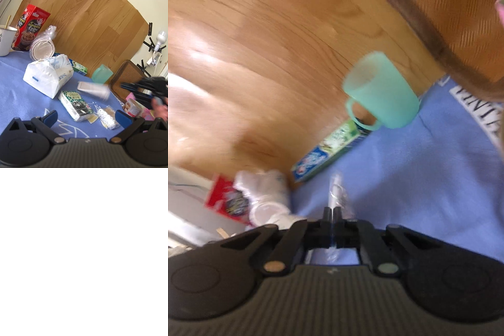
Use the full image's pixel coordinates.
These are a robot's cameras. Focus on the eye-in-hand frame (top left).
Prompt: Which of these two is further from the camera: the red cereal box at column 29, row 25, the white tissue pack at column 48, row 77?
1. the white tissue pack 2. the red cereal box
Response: 2.

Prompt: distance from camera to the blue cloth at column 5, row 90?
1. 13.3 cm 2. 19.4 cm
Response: 1.

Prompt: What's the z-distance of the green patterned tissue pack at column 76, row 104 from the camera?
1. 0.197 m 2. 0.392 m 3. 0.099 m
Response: 1.

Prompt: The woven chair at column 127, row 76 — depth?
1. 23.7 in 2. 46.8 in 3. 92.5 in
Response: 1.

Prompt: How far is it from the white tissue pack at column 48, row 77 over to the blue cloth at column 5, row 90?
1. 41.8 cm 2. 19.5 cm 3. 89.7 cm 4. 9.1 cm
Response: 4.

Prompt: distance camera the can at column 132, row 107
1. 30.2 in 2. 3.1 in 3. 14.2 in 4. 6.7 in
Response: 3.

